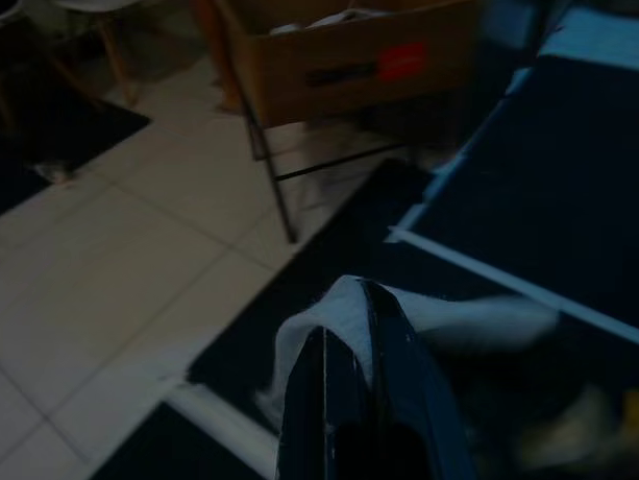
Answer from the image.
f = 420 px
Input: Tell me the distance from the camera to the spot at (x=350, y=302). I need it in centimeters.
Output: 9.5 cm
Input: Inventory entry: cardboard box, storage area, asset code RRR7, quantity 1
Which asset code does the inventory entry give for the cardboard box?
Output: The asset code given for the cardboard box is RRR7.
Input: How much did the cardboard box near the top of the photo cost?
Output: The photo can't show what the box cost, so I can't tell.
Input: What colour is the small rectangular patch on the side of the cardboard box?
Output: red
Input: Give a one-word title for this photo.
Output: Gripping
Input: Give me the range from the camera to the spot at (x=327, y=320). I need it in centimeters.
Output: 8.8 cm
